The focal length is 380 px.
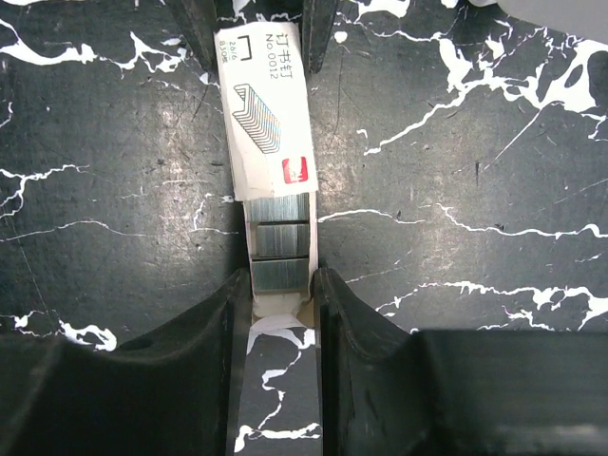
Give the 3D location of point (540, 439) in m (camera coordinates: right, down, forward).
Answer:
(0.018, 0.016, 0.029)

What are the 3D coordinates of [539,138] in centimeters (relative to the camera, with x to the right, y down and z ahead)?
(9.6, -3.8, 15.1)

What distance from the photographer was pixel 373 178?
5.85 inches

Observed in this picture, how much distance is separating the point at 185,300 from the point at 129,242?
32mm

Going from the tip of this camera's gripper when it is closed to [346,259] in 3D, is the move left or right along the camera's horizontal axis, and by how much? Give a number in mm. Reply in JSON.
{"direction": "right", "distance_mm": 25}

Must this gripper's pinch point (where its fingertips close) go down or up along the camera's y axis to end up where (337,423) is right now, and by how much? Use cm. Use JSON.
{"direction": "down", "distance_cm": 2.3}

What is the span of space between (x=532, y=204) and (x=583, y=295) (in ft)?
0.18

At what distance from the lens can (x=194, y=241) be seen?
0.485ft

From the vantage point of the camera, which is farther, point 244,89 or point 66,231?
point 66,231

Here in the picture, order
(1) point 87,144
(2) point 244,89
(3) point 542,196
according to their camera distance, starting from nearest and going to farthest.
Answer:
1. (2) point 244,89
2. (1) point 87,144
3. (3) point 542,196

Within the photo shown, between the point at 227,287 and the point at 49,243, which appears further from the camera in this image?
the point at 49,243

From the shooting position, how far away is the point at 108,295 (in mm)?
150

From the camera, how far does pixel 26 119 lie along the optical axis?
0.432 feet

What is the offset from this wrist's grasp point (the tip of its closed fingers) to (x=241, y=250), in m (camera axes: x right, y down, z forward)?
(-0.017, -0.009, 0.001)

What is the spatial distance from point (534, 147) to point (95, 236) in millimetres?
179

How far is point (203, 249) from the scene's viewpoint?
14.9 centimetres

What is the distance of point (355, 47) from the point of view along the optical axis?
13.7 cm

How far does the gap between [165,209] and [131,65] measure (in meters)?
0.05

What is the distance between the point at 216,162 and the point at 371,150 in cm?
6.0

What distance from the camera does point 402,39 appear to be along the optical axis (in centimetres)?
13.7

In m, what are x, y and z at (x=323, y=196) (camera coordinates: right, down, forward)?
(0.007, -0.014, 0.148)

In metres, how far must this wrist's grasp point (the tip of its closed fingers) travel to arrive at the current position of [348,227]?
0.03

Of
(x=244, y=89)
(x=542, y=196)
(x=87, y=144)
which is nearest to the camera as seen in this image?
(x=244, y=89)

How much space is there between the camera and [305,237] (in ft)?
0.48

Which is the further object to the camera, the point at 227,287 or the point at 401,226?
the point at 401,226

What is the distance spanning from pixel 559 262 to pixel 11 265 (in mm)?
228

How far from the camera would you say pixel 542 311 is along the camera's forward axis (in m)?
0.17
